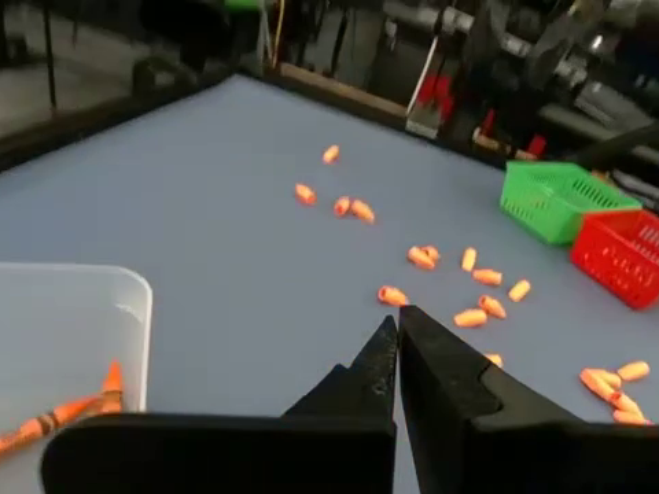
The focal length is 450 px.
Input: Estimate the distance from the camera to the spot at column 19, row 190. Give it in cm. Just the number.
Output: 32.9
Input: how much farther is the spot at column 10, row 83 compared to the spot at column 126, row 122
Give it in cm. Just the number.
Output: 197.9
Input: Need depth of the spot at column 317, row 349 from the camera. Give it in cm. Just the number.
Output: 28.2
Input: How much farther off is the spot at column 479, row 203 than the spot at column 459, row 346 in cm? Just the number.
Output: 47.9
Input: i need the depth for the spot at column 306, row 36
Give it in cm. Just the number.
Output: 305.8
